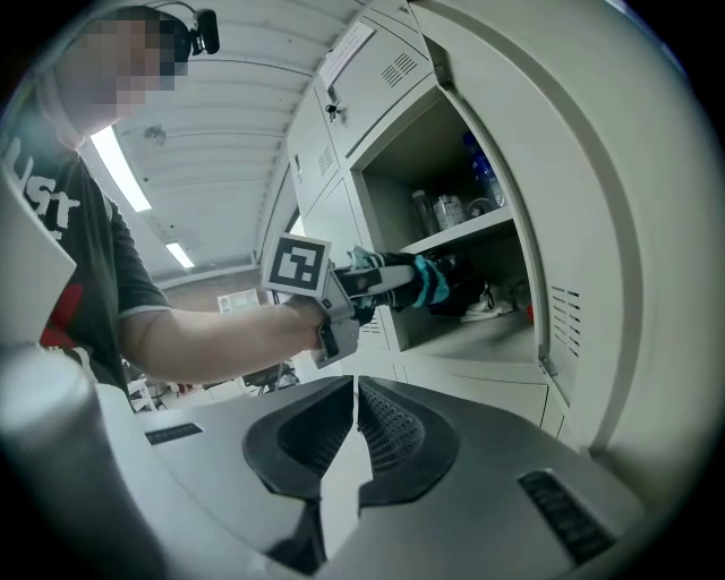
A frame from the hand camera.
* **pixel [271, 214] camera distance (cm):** 248
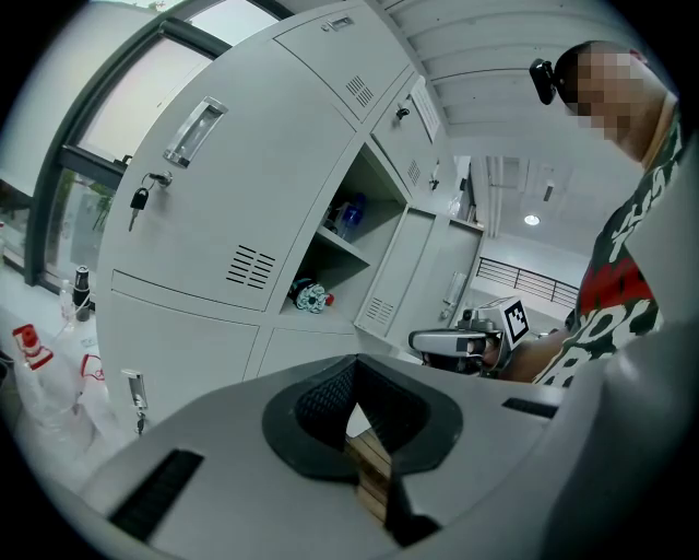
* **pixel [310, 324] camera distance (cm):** 37
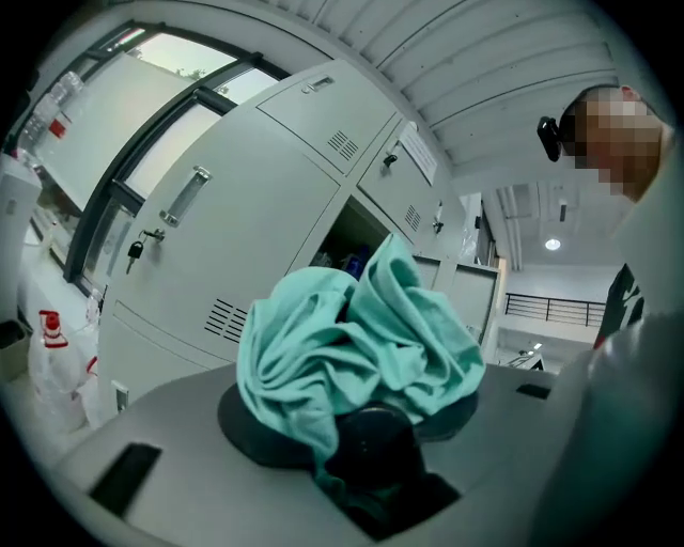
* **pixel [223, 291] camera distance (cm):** 23
